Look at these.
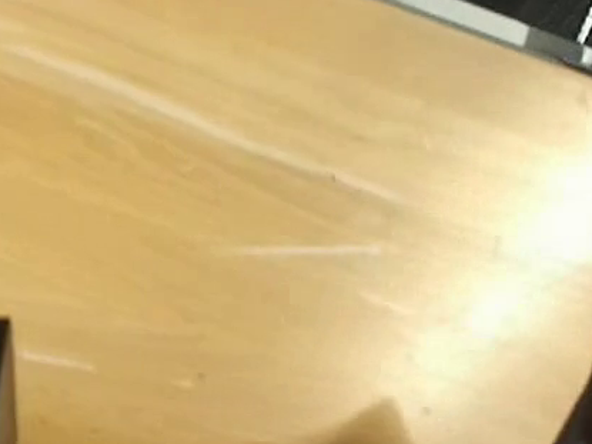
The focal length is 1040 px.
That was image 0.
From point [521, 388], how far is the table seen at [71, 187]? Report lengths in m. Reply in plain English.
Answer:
The table seen at [71, 187] lies at a distance from point [521, 388] of about 0.229 m.
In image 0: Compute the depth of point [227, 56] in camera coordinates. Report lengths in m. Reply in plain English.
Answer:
Measured from the camera, point [227, 56] is 0.425 m away.
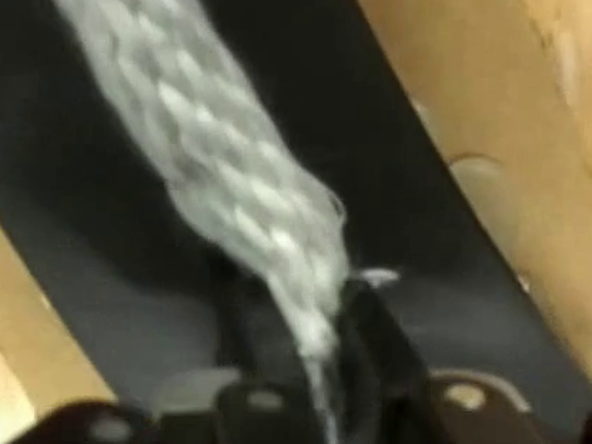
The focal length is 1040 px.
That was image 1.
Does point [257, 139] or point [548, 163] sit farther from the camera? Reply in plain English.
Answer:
Looking at point [257, 139] and point [548, 163], the one further back is point [548, 163].
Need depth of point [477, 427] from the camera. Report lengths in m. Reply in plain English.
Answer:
The distance between the lens and point [477, 427] is 0.127 m.
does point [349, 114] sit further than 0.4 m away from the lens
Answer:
no
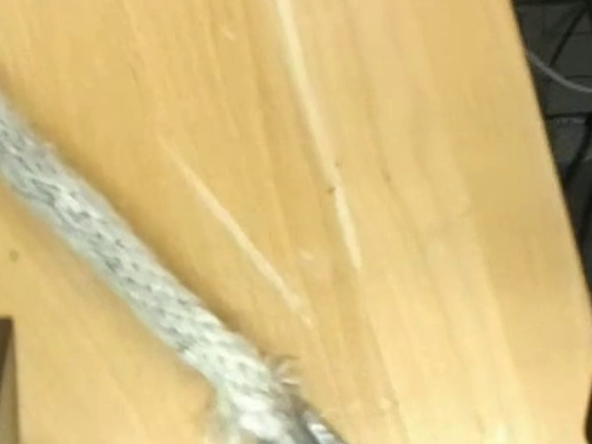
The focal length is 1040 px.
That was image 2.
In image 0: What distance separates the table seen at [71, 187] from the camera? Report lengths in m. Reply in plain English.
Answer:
The distance between the lens and the table seen at [71, 187] is 0.428 m.
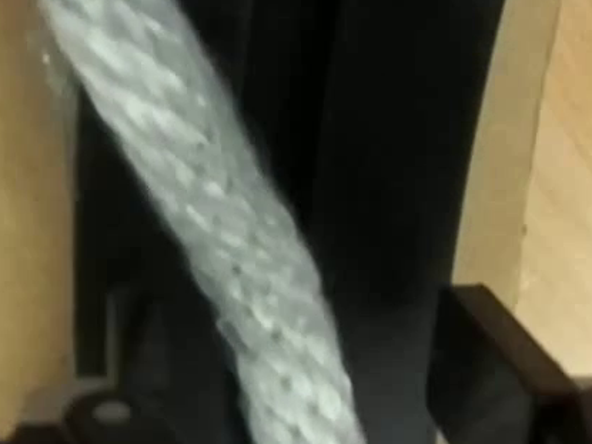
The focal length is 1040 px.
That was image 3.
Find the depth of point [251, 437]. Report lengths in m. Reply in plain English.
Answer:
From the lens, point [251, 437] is about 0.167 m away.
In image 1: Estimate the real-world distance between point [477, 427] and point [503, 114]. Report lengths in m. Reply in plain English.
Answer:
Straight-line distance, point [477, 427] to point [503, 114]: 0.074 m.
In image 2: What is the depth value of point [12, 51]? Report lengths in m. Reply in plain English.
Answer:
The estimated depth of point [12, 51] from the camera is 0.315 m.
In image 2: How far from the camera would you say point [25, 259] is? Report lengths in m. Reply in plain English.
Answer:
Point [25, 259] has a depth from the camera of 0.327 m.
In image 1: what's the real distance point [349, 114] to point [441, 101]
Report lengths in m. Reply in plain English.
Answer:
In the real scene, point [349, 114] and point [441, 101] are separated by 0.021 m, point to point.
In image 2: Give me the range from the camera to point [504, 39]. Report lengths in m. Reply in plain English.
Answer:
The camera depth at point [504, 39] is 0.354 m.
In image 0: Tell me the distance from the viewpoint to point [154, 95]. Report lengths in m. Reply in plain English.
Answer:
By my estimate, point [154, 95] is 0.424 m from the camera.
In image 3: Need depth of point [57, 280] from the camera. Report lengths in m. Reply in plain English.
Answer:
Looking through the camera, point [57, 280] is about 0.170 m away.
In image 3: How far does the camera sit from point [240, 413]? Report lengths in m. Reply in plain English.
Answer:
Point [240, 413] lies at roughly 0.169 m from the camera.
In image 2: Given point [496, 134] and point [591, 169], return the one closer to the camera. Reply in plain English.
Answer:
Comparing how far point [496, 134] and point [591, 169] are from the camera, the nearer is point [496, 134].
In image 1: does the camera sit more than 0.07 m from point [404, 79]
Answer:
yes
